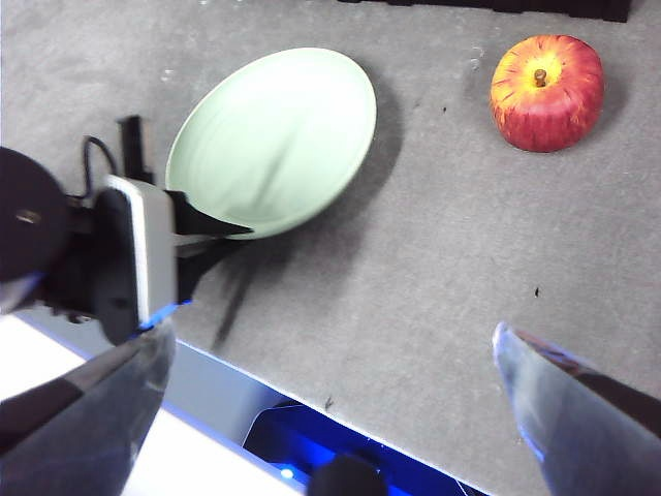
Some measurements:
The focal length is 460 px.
Which side of the image, left or right, is nearer to the apple?
Answer: right
Would pushing the apple toward the gripper mean moving it rightward in the camera's view?
Answer: no
